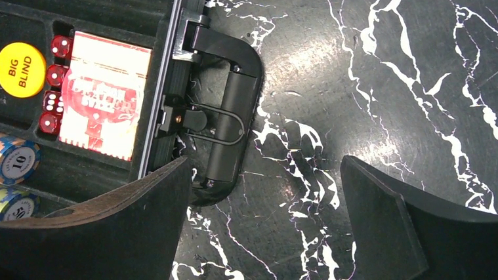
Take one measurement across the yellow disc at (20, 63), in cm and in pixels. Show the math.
Physical size: about 4.8 cm
Endpoints: (20, 42), (20, 97)
Size in pixels = 97 - 42 = 55 px
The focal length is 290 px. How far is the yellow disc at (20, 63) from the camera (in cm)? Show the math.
Depth = focal length * physical size / size in pixels = 290 * 4.8 / 55 = 25.3 cm
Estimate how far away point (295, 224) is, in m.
0.248
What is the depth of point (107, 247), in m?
0.071
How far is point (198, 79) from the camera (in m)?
0.247
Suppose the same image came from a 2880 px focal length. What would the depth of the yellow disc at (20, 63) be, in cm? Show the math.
Depth = focal length * physical size / size in pixels = 2880 * 4.8 / 55 = 251.3 cm
